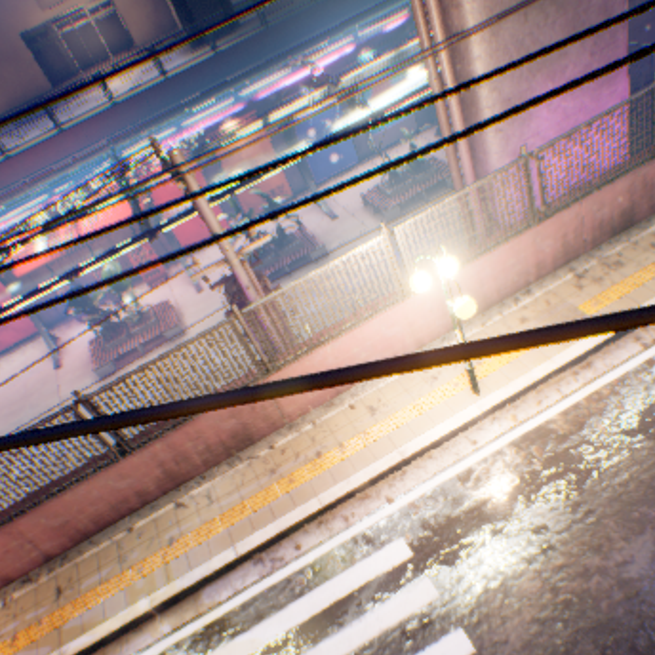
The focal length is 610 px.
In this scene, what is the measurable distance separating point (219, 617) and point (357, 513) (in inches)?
92.7

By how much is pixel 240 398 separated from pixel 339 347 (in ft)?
27.9

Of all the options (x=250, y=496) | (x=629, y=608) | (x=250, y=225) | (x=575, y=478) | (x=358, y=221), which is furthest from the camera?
(x=358, y=221)

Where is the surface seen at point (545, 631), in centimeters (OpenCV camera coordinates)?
(243, 339, 613)

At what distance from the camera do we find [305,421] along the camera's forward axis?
10083 mm

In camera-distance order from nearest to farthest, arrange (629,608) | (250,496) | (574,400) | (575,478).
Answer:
1. (629,608)
2. (575,478)
3. (574,400)
4. (250,496)

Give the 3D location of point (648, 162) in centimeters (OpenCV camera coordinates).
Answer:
(537, -264, 1036)

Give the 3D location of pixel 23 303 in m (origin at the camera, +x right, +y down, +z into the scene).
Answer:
(-7.96, -0.42, 17.24)

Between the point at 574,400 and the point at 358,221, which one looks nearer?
the point at 574,400

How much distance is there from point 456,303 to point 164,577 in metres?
5.65

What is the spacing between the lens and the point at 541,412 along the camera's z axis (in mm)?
8669

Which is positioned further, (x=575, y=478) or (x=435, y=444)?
(x=435, y=444)

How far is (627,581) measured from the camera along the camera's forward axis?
6.23m

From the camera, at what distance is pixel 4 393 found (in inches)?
1123

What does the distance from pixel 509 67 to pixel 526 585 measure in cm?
549

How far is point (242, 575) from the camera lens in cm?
829

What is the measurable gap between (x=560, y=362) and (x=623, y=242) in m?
3.14

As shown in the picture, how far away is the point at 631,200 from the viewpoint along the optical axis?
421 inches

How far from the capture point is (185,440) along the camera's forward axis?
9.59 m

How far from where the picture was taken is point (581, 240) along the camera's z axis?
10.7m

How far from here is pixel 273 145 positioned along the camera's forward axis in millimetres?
31932

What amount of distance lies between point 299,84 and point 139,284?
1348cm

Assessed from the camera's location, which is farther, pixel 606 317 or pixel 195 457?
pixel 195 457
